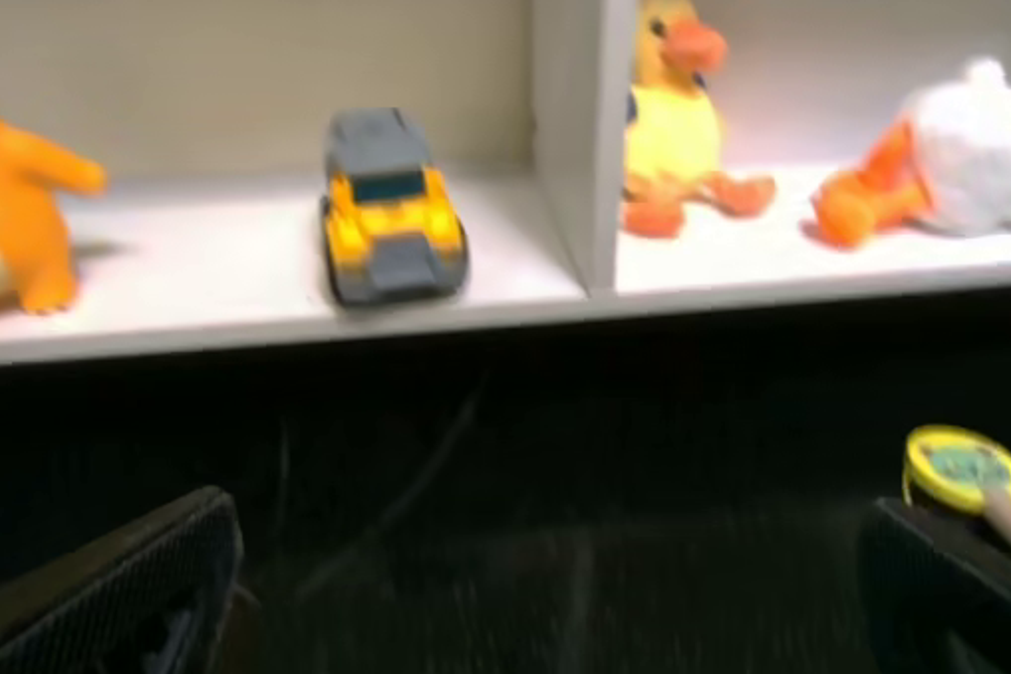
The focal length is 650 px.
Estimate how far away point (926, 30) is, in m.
0.402
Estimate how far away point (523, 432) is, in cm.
35.7
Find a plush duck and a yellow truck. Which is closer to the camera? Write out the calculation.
Plush duck: at (990, 148), depth ≈ 30.6 cm
Yellow truck: at (394, 239), depth ≈ 26.8 cm
Comparison: 26.8 < 30.6
Closer to the camera: yellow truck
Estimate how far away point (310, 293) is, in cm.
29.9
